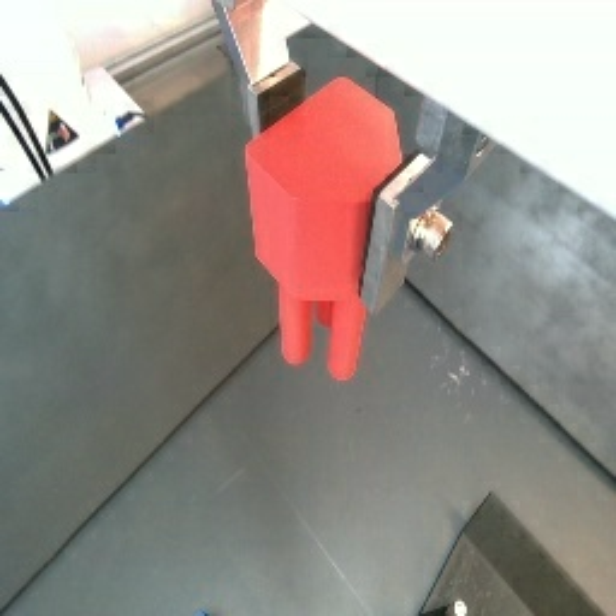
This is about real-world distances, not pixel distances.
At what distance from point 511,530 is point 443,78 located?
0.354 meters

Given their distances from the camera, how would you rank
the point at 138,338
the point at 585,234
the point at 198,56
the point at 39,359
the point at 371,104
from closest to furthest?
the point at 371,104 → the point at 39,359 → the point at 138,338 → the point at 585,234 → the point at 198,56

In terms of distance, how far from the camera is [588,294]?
390 millimetres

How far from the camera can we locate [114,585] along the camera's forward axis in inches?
12.84

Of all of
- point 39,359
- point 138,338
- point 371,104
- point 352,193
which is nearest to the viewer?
point 352,193

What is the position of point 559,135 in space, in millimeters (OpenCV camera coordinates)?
(43, -22, 62)

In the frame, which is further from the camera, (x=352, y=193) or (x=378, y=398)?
(x=378, y=398)

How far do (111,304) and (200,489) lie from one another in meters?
0.156

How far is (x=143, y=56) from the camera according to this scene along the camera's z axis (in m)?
0.712

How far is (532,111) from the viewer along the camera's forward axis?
64mm

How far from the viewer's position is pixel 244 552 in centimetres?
34.4

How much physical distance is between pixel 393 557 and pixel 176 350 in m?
0.256

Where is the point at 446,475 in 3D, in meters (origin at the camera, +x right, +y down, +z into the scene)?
(0.149, 0.126, 0.383)

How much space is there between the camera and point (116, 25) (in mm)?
684

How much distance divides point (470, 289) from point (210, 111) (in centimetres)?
32.8

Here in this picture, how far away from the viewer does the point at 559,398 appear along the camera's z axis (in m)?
0.405

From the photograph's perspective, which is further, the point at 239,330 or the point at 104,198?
the point at 239,330

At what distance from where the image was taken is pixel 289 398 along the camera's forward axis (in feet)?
1.354

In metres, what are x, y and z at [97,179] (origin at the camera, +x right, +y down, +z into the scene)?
(-0.178, -0.086, 0.327)

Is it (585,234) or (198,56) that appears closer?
(585,234)

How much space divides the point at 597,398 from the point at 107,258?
49.7 cm

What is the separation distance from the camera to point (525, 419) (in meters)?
0.415

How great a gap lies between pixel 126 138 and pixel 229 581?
1.022 feet
